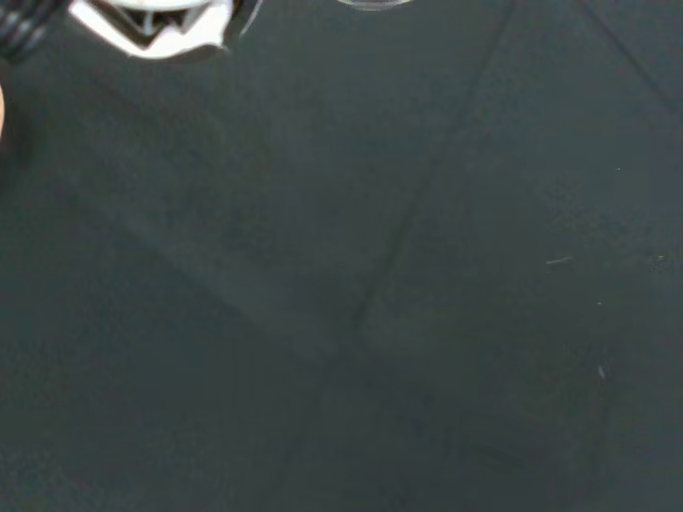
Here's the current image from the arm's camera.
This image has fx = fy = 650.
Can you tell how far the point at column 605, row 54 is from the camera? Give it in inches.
Approximately 23 in.
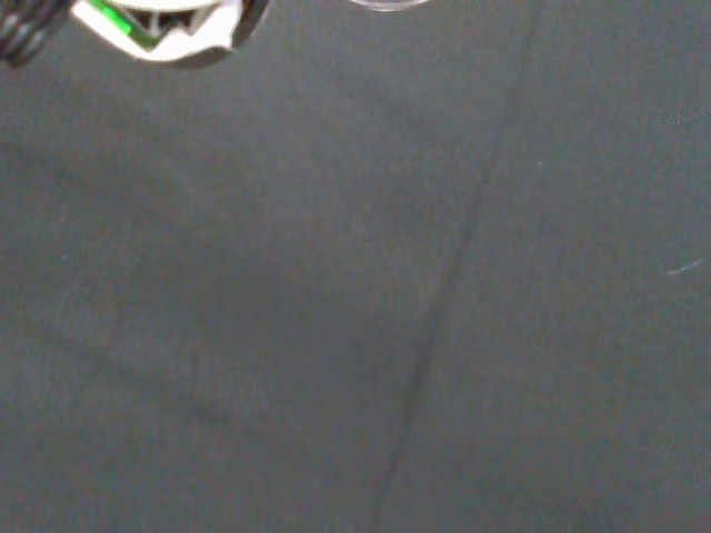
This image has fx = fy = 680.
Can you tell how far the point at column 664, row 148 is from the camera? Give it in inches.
Approximately 16 in.
